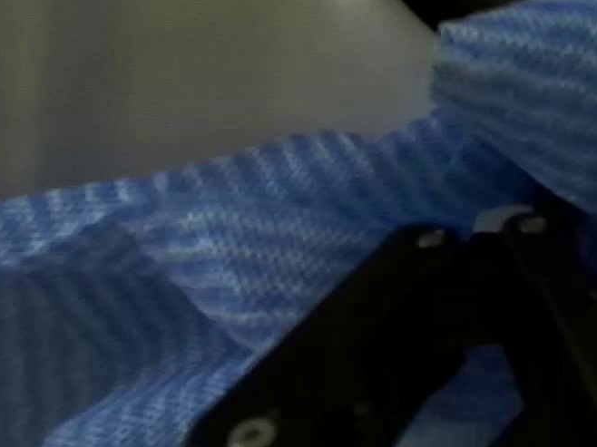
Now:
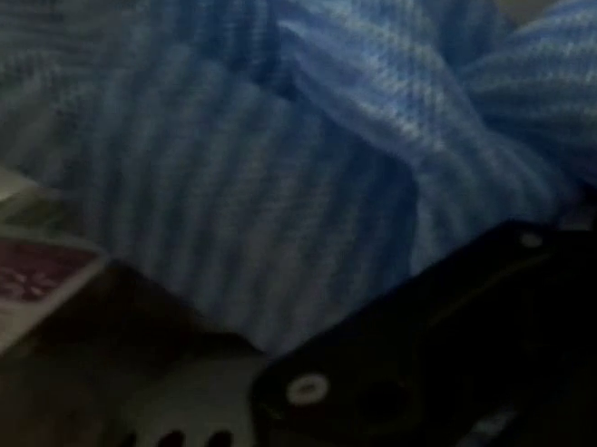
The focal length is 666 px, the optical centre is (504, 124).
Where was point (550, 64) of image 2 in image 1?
moved
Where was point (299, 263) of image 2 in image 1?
out of view
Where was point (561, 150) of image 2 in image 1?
moved
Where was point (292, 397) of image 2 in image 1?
on the gripper
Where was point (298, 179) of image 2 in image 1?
out of view
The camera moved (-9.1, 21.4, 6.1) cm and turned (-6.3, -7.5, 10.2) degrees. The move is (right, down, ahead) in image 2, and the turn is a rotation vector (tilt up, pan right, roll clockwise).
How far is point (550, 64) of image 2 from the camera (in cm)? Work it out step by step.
Same point in image 1: it moved, so can't triangulate
Estimated depth ≈ 13.7 cm
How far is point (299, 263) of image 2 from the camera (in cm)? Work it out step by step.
Same point in image 1: out of view, so can't triangulate
Estimated depth ≈ 15.2 cm
